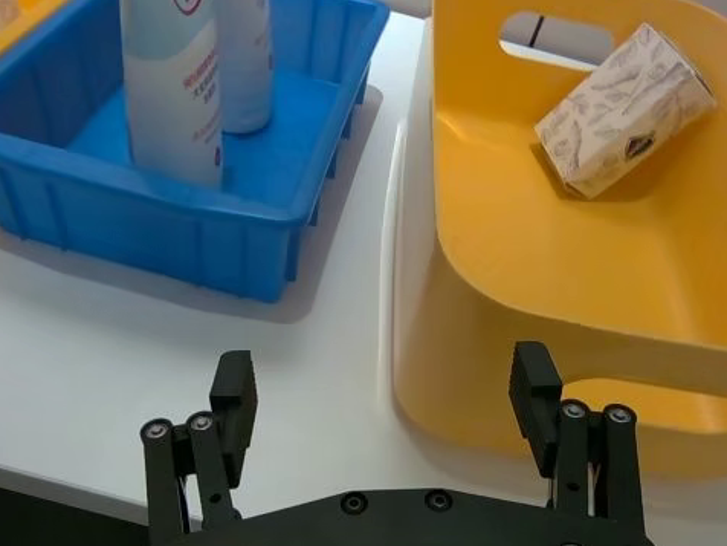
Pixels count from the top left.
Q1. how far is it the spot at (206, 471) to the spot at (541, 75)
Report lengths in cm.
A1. 38.7 cm

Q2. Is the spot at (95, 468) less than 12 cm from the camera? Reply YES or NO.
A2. NO

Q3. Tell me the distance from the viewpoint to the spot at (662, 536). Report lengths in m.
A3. 0.266 m

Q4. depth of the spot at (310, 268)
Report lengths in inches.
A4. 13.5 in

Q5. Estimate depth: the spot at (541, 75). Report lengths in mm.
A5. 436 mm

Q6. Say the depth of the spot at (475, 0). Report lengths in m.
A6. 0.401 m

